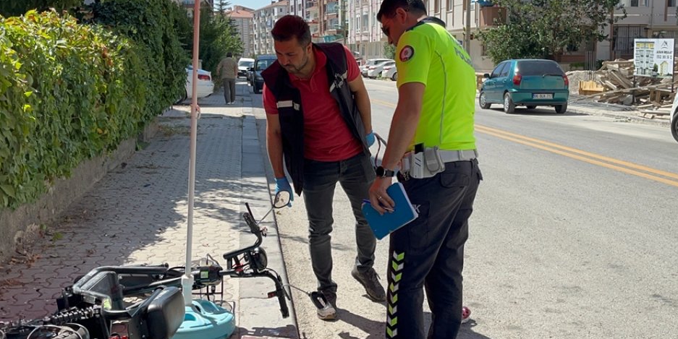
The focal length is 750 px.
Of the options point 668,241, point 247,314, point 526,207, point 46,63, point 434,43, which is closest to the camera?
point 434,43

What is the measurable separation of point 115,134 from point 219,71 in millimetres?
18884

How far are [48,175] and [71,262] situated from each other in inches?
36.2

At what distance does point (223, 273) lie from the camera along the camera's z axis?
15.0ft

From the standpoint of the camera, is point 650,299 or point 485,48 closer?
point 650,299

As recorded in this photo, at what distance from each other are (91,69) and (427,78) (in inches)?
194

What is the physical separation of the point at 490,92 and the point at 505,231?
58.4 ft

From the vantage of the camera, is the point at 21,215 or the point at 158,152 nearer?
the point at 21,215

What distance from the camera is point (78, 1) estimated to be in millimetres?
11113

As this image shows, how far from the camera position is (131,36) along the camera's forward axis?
11925mm

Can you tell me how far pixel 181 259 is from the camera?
599 centimetres

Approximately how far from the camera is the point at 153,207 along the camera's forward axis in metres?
8.07

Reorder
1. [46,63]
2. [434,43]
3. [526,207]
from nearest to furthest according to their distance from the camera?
[434,43]
[46,63]
[526,207]

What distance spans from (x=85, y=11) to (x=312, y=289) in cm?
798

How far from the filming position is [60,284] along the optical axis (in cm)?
532

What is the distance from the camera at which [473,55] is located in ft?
176

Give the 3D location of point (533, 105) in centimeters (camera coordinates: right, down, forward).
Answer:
(601, -199, 2302)

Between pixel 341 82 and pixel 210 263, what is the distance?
1.53 metres

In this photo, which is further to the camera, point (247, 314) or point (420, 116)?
point (247, 314)

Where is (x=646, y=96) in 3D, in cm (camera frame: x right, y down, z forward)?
(1001, -238, 2416)

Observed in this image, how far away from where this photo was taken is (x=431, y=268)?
385 centimetres

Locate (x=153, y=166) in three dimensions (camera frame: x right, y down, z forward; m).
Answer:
(-2.68, -0.04, 10.95)

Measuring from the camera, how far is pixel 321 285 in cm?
510
